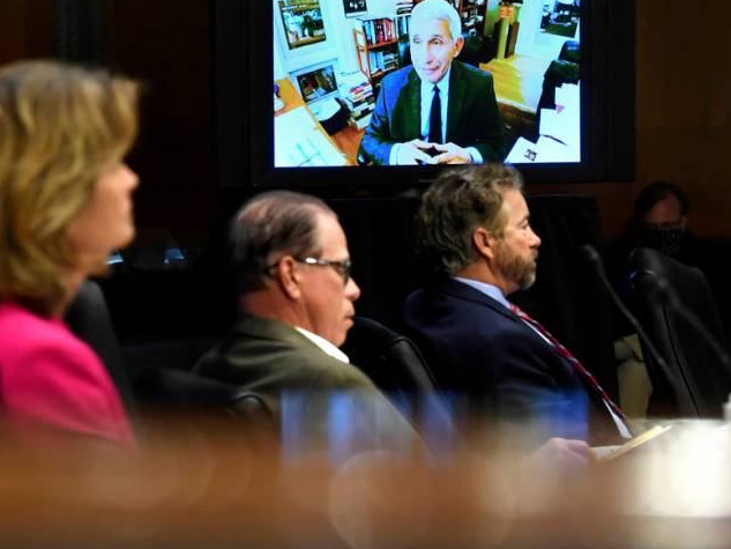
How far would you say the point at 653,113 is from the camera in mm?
12090

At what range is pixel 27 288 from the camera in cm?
302

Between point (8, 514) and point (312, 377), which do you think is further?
point (312, 377)

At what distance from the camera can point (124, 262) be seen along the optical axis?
10.5 m

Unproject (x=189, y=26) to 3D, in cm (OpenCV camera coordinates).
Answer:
(-68, -97, 1206)

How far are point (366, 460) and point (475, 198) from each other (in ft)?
19.3

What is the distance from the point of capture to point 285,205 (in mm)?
5042

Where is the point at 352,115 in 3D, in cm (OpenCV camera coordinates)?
(-4, -52, 1018)

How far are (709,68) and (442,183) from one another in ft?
18.0

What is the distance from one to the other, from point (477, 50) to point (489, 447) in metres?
9.37

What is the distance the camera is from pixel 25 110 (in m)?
3.03

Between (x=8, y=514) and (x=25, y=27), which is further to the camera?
(x=25, y=27)

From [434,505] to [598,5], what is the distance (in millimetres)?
9592

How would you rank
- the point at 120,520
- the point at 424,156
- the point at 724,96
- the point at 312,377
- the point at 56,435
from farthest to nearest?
1. the point at 724,96
2. the point at 424,156
3. the point at 312,377
4. the point at 56,435
5. the point at 120,520

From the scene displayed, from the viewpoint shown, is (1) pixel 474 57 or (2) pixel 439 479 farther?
(1) pixel 474 57

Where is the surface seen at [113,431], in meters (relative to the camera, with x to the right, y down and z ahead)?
(-0.24, 0.15, 2.93)

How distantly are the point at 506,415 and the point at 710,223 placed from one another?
6.18m

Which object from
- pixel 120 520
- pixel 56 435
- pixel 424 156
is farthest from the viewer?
pixel 424 156

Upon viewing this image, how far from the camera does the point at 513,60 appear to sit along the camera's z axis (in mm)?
10231

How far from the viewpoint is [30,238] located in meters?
3.01

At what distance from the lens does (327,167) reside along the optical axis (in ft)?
33.1

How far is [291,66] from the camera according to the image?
401 inches

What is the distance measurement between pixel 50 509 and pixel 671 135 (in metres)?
11.5
